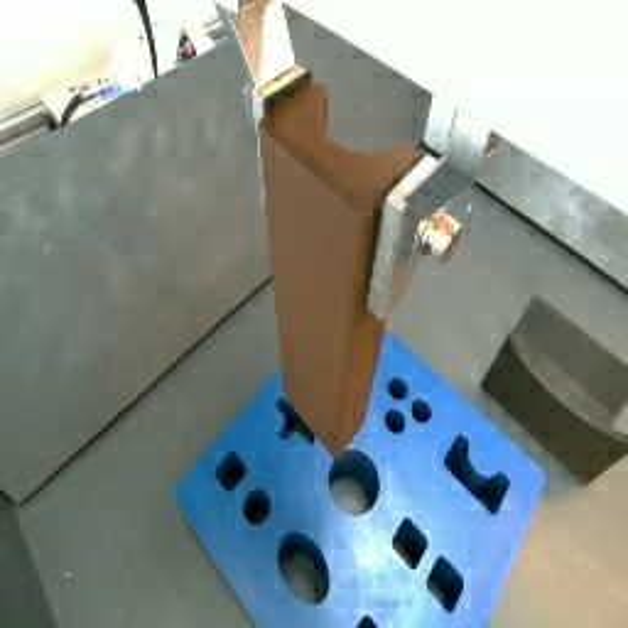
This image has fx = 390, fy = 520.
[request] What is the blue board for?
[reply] Fitting shaped pieces into matching holes
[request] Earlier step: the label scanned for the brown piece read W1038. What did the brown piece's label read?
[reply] W1038
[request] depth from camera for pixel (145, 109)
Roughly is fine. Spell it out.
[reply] Thirty-nine centimetres
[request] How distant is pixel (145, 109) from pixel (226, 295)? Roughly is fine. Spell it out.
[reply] Seventeen centimetres
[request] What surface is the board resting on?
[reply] It rests on a flat grey surface with grey panels around it.
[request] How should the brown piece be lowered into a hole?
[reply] Align it with the matching hole first
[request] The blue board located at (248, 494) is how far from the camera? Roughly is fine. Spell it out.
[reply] Thirty-two centimetres
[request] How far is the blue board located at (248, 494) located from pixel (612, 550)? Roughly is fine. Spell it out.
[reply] Thirty-three centimetres
